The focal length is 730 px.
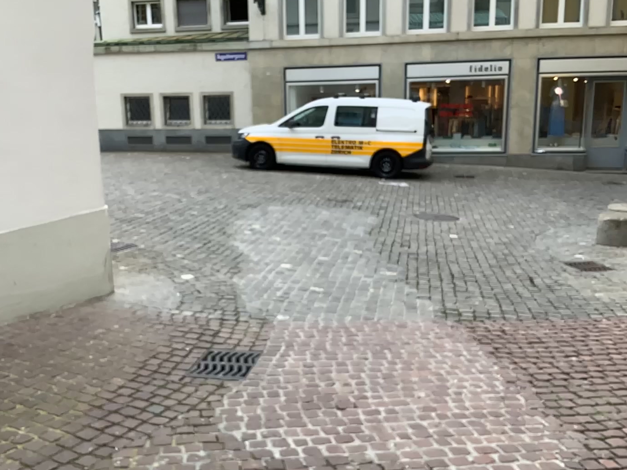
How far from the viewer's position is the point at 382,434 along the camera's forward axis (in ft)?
12.1

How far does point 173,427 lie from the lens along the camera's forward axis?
3.69 meters

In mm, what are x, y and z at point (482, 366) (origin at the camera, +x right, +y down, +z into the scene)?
(1096, 859, 4845)

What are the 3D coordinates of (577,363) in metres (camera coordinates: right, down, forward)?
(1.75, 0.85, 4.98)

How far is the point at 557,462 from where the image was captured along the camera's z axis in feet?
11.3

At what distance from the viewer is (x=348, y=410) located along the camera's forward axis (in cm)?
400

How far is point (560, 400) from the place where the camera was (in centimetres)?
427

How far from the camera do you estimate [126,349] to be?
16.1 feet

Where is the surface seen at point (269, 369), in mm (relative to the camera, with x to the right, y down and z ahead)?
(-276, 856, 4623)

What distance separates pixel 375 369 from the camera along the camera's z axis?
15.4 ft

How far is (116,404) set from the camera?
13.0 ft

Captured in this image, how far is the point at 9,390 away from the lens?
407 centimetres
